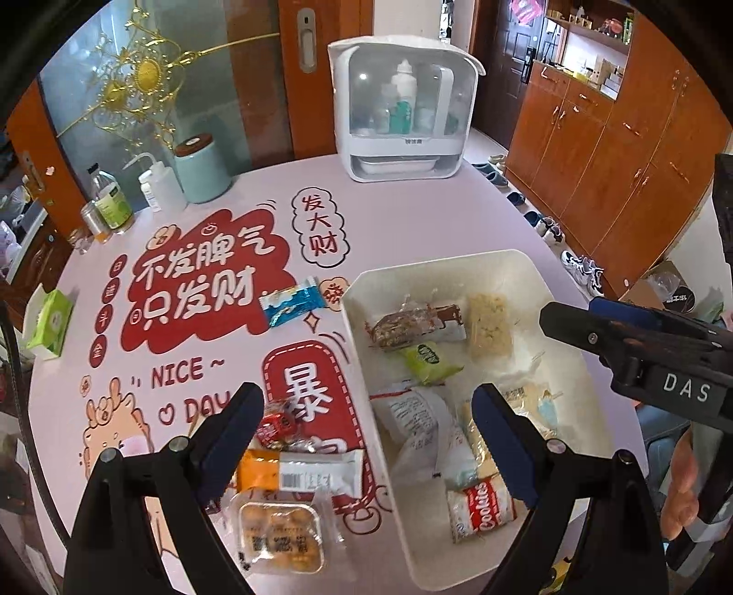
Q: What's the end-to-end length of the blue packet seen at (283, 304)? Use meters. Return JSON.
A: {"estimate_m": 0.077}
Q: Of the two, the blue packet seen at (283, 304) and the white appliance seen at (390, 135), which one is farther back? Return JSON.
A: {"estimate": "white appliance"}
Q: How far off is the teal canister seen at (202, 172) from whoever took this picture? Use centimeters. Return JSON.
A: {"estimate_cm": 44.5}
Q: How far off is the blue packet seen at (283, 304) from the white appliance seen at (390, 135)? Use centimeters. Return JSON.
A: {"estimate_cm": 34.6}
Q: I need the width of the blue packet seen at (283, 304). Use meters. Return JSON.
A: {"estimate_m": 0.038}
